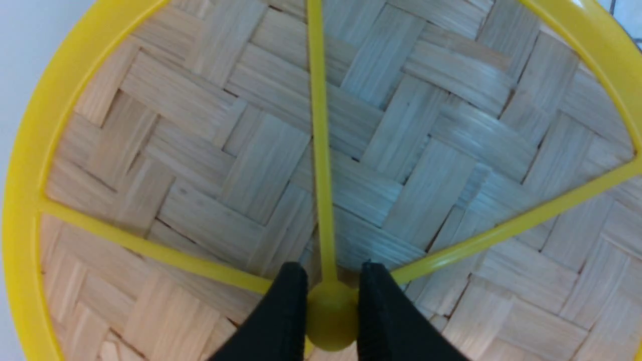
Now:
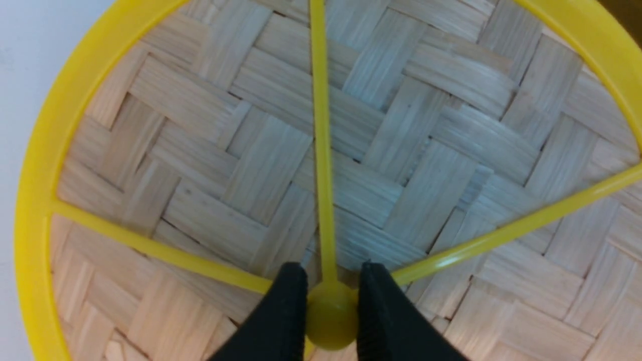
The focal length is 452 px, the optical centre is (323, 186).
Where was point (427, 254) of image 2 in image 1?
moved
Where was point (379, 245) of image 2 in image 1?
moved
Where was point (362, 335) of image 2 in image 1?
on the gripper
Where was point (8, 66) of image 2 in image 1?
out of view
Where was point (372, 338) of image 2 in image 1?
on the gripper
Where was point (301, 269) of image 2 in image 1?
on the gripper
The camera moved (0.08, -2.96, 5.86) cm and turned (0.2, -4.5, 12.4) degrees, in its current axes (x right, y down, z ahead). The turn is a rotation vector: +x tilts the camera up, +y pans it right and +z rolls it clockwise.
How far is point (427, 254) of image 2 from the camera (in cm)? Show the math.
In image 1: it moved, so can't triangulate
Depth ≈ 12.0 cm
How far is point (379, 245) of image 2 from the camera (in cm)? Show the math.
In image 1: it moved, so can't triangulate
Depth ≈ 11.9 cm
